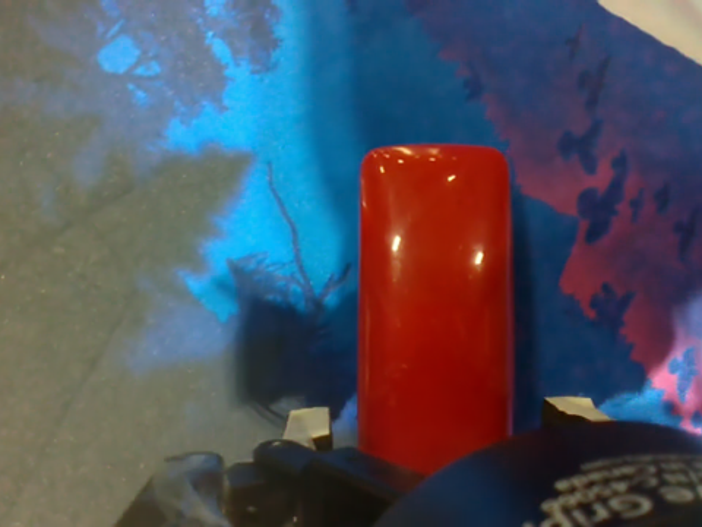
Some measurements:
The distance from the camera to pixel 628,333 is 24.2 cm.
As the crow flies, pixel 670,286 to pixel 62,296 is 21.7 cm.
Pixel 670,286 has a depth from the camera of 24.1 cm.
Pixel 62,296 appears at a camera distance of 23.5 cm.
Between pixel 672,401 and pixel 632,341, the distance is 2.6 cm.
